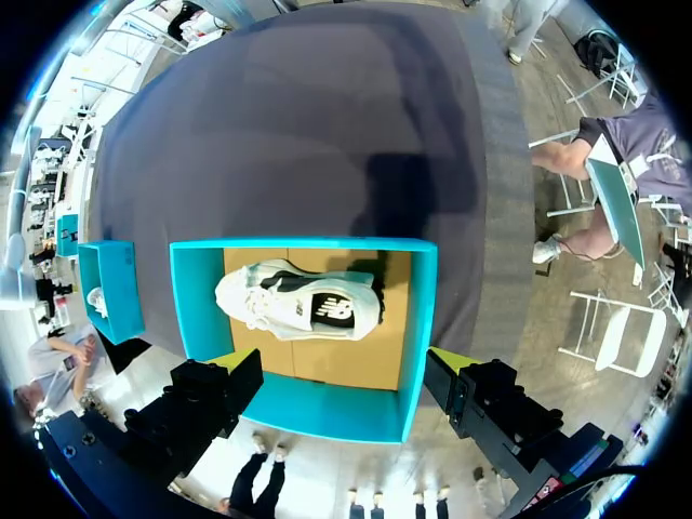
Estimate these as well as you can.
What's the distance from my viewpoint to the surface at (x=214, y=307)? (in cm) 38.8 centimeters
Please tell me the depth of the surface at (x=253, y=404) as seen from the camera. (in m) 0.335 meters
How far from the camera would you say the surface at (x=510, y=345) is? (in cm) 34.9 centimeters
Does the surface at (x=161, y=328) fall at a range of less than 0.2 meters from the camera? No
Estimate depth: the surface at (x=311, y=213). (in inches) 14.8 inches
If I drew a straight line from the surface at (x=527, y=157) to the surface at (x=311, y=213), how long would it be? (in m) 0.429 meters
